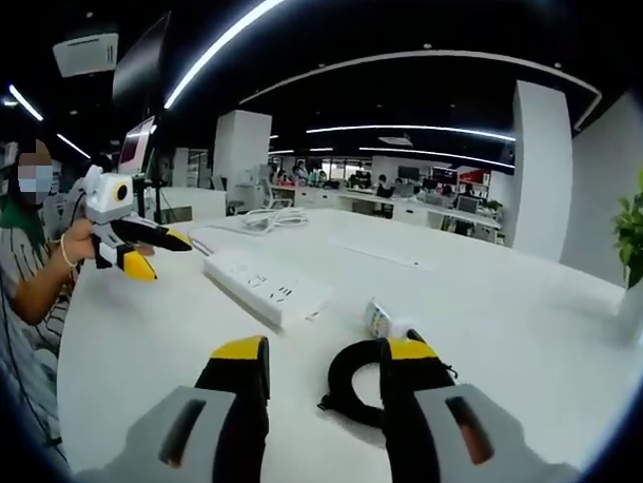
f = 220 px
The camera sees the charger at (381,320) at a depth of twenty centimetres.
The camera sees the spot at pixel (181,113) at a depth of three hundred ninety-nine centimetres.
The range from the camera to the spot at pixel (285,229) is sixty-eight centimetres.
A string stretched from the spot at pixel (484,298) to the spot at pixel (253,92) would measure four hundred seventy-four centimetres.
